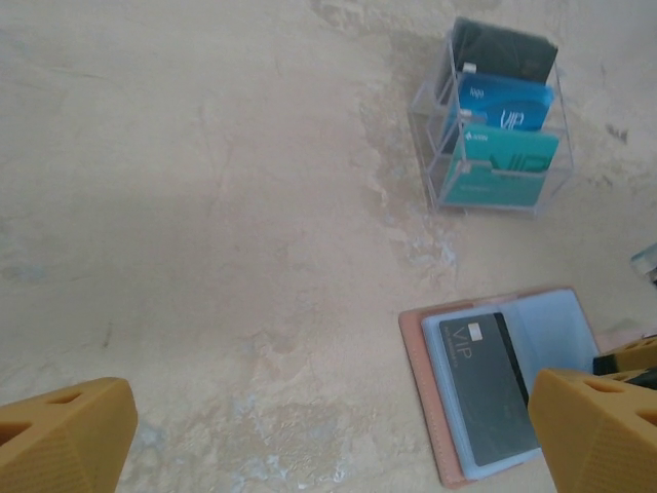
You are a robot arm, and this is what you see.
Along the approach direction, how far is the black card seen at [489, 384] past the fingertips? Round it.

Looks like 12 cm.

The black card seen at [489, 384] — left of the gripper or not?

No

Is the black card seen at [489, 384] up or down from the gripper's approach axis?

Move down.

